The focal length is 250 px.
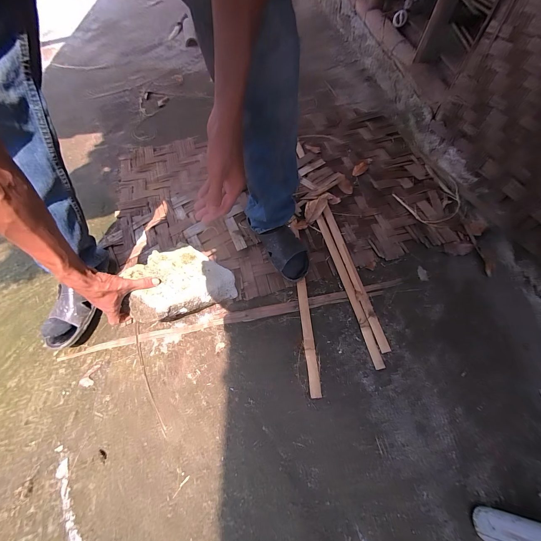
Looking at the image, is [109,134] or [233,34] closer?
[233,34]

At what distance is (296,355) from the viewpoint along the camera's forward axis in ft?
2.016

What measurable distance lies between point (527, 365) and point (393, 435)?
0.367 meters

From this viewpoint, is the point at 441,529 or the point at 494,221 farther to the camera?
the point at 494,221

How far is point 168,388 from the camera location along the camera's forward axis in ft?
1.890

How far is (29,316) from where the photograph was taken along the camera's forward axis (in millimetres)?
657

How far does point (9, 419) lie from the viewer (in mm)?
539

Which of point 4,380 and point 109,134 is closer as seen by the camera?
point 4,380

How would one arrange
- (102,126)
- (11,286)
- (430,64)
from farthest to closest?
1. (102,126)
2. (430,64)
3. (11,286)

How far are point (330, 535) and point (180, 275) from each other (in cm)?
56.9

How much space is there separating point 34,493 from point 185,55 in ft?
6.119

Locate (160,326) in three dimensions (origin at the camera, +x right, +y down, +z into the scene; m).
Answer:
(-0.289, 0.146, 0.649)

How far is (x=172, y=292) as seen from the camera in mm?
524

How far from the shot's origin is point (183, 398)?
1.861 feet

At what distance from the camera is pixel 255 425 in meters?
0.542

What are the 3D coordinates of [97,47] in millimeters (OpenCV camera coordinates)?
(-1010, -1297, 1428)

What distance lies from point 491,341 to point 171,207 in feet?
3.208

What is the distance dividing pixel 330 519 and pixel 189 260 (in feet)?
1.925

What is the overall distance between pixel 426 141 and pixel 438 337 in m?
0.713

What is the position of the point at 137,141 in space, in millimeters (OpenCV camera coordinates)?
(-558, -540, 1035)

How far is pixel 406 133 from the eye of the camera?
1006 millimetres

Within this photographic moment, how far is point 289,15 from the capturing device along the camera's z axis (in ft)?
1.092

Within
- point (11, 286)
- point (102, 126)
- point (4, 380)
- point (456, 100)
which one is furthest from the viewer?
point (102, 126)
